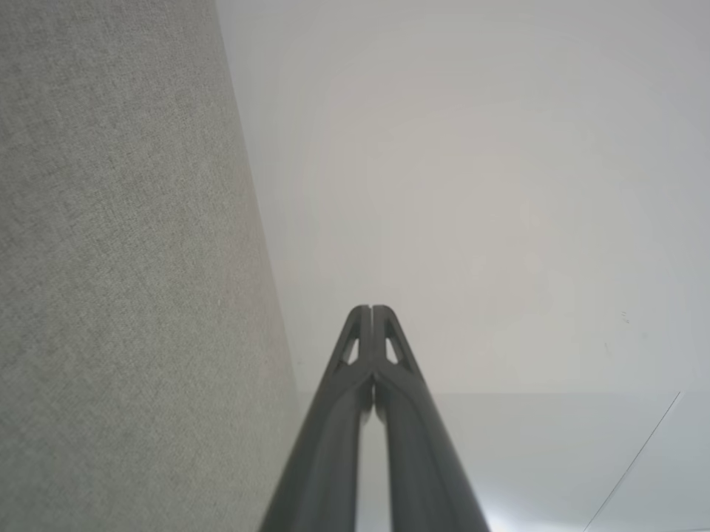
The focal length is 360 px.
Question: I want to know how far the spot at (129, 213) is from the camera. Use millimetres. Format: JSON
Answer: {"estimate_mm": 185}

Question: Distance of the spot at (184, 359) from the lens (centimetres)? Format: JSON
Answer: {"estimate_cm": 22.9}

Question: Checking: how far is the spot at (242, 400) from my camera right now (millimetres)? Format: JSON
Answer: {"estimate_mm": 310}

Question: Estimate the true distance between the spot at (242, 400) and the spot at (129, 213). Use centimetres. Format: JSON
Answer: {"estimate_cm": 18.7}

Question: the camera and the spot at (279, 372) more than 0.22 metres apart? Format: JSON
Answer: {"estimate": true}

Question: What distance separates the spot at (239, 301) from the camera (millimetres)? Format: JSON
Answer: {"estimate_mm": 308}

